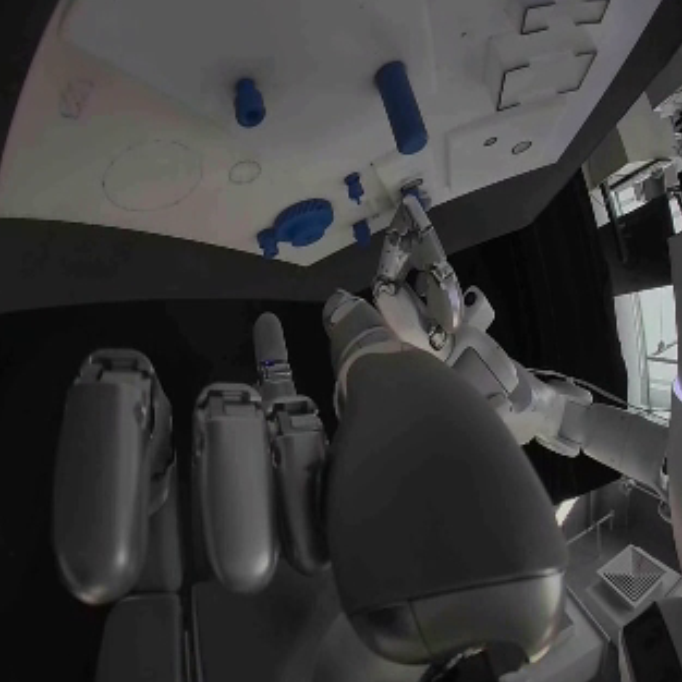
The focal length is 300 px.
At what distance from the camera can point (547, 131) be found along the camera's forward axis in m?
0.221

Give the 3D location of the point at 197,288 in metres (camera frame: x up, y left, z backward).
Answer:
(0.059, 0.194, -0.368)

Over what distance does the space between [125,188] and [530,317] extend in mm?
1656

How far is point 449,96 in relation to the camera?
175 millimetres

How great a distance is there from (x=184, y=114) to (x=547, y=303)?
65.03 inches

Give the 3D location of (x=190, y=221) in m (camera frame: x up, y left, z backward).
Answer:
(0.081, 0.122, -0.216)

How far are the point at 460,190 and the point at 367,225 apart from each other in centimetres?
12.5

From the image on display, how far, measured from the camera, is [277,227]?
0.895 feet

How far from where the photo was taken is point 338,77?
12.3 centimetres

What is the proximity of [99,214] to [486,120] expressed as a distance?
11.63 inches

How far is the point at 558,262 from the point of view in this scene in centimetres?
126.6

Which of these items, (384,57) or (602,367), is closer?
(384,57)

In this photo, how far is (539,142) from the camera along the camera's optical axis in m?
0.240

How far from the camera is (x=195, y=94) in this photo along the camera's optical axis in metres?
0.102

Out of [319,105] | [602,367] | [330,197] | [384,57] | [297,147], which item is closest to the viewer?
[384,57]

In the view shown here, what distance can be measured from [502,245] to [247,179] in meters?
1.522

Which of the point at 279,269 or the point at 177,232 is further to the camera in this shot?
the point at 279,269

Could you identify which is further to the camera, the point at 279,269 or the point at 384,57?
the point at 279,269

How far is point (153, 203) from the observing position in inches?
6.81

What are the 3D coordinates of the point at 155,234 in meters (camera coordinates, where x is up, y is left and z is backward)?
(0.075, 0.155, -0.213)

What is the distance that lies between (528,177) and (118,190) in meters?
0.478

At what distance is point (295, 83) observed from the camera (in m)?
0.120

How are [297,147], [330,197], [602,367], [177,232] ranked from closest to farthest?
1. [297,147]
2. [177,232]
3. [330,197]
4. [602,367]
